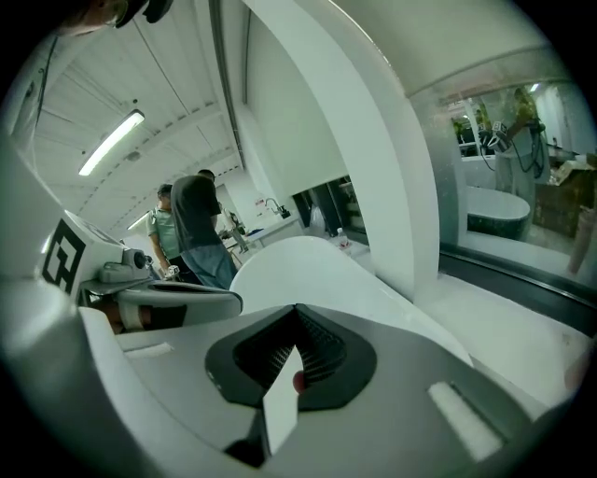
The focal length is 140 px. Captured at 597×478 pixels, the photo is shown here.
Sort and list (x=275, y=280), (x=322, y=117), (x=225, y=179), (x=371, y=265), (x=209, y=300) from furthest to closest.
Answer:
1. (x=225, y=179)
2. (x=275, y=280)
3. (x=371, y=265)
4. (x=322, y=117)
5. (x=209, y=300)

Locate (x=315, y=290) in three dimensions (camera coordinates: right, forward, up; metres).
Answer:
(0.138, 0.988, -0.399)

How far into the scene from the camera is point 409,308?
34.8cm

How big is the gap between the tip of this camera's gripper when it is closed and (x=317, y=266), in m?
0.894

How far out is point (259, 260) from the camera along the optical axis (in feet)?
3.414

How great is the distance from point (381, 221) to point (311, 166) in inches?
29.35

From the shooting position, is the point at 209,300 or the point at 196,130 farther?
the point at 196,130

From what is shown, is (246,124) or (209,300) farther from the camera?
(246,124)

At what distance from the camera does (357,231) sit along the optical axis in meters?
1.188

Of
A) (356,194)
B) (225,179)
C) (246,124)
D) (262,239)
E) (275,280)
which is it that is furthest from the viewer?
(225,179)

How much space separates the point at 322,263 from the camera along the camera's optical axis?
0.945 meters

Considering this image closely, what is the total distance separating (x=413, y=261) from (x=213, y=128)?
3.704 metres

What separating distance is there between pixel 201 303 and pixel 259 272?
0.944m

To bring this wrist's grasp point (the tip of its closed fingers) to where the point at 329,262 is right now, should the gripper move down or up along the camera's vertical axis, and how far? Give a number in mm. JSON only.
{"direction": "down", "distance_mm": 116}

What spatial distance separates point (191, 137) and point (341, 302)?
146.46 inches

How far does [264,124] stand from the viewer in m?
1.431

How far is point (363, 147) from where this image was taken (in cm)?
35.6

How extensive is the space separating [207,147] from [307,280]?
3938 mm

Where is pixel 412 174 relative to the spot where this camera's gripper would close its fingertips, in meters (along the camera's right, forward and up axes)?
(0.324, 0.197, 0.224)

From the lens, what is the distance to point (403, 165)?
0.290 metres

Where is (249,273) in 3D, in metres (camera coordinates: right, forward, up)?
(-0.339, 0.966, -0.263)

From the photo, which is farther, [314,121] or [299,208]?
[299,208]

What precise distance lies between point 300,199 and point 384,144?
1825 mm

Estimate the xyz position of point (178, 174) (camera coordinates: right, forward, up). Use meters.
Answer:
(-3.369, 3.129, 1.777)

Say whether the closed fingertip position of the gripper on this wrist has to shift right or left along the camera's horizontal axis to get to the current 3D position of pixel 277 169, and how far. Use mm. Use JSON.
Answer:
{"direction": "left", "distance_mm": 268}

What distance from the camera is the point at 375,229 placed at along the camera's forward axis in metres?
0.487

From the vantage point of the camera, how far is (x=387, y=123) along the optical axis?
25.8 centimetres
